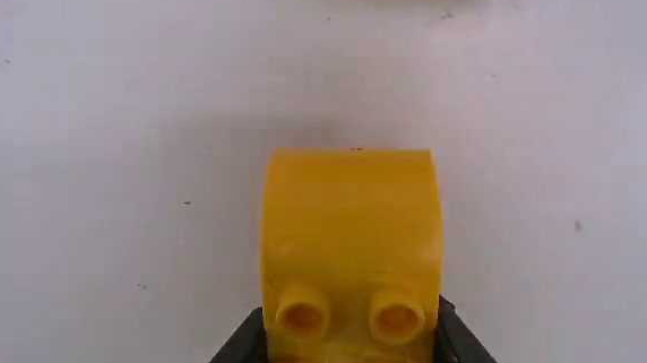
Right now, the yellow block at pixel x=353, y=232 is 0.031 m from the gripper tips.
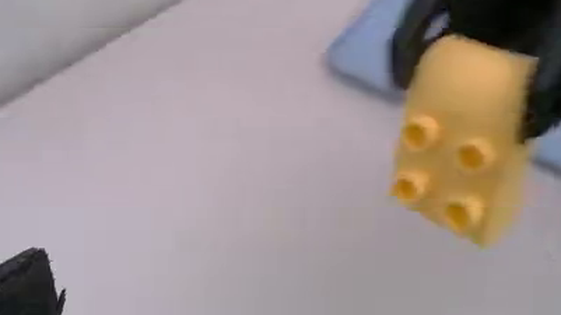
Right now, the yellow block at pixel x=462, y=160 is 0.051 m from the gripper tips.
